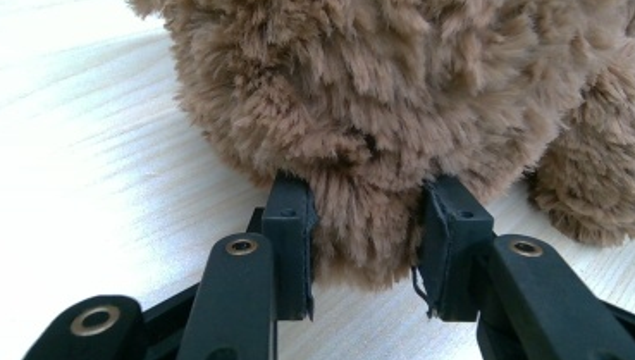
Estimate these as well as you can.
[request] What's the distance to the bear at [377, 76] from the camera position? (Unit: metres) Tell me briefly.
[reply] The bear at [377, 76] sits about 0.078 m away.
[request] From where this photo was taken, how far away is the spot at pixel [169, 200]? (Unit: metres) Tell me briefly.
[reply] Somewhere near 0.148 m.
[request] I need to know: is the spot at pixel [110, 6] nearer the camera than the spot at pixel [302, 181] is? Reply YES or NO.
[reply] NO.
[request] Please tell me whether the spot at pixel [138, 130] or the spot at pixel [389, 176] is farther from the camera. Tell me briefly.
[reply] The spot at pixel [138, 130], I'd say.
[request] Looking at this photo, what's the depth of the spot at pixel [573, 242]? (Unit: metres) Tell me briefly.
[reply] Roughly 0.179 m from the viewpoint.
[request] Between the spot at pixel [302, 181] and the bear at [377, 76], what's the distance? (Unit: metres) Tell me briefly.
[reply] ~0.031 m
